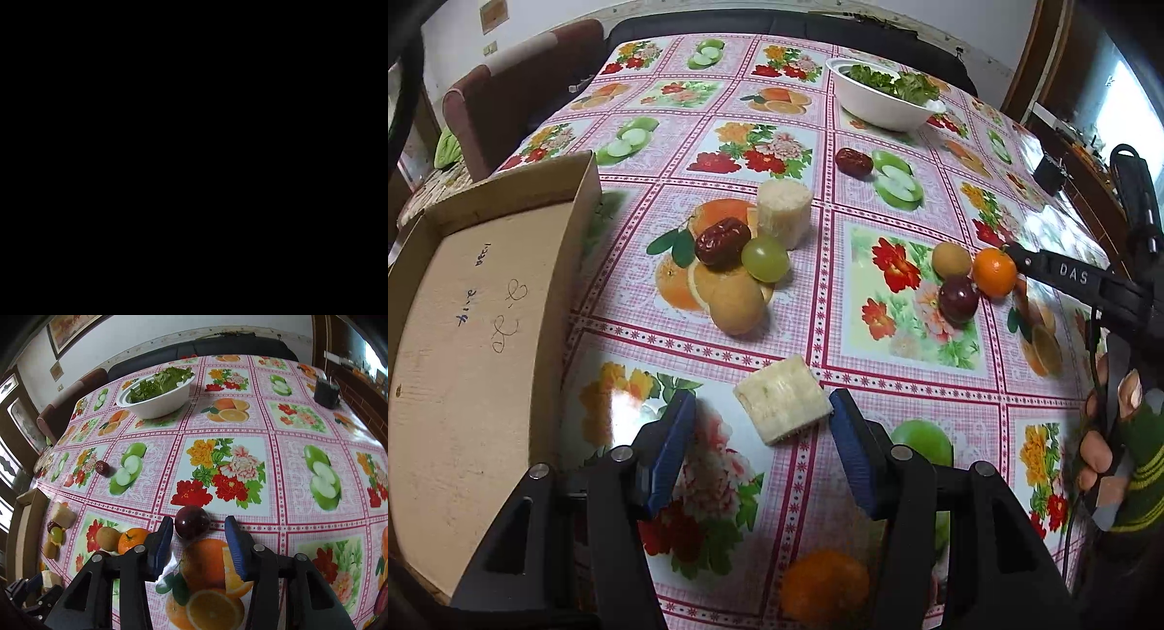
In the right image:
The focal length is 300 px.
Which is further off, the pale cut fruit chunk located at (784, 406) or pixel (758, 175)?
Pixel (758, 175)
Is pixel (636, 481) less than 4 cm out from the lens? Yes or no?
No
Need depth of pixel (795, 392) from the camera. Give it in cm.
Approximately 10.6 cm
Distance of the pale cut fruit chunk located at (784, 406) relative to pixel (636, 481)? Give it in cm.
Approximately 5.7 cm
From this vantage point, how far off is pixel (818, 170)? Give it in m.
Approximately 0.214 m
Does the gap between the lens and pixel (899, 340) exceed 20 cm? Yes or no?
No
